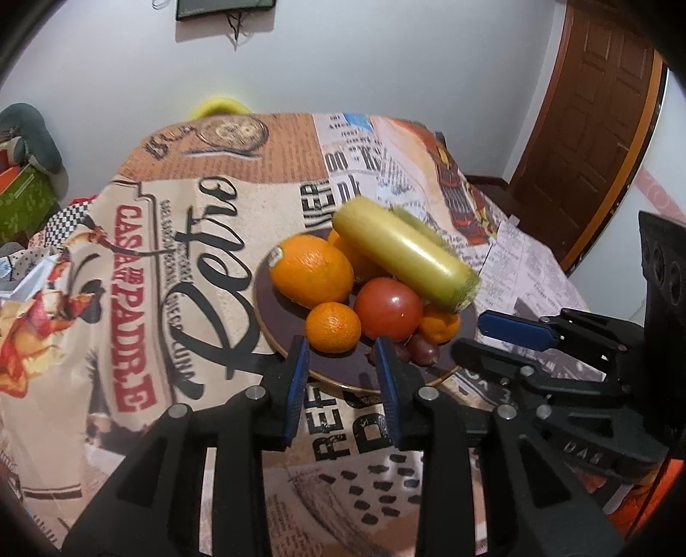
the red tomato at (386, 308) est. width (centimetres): 4.8
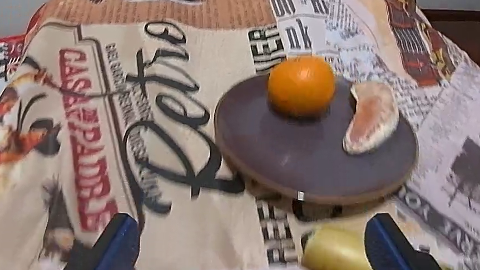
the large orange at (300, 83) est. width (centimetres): 6.4
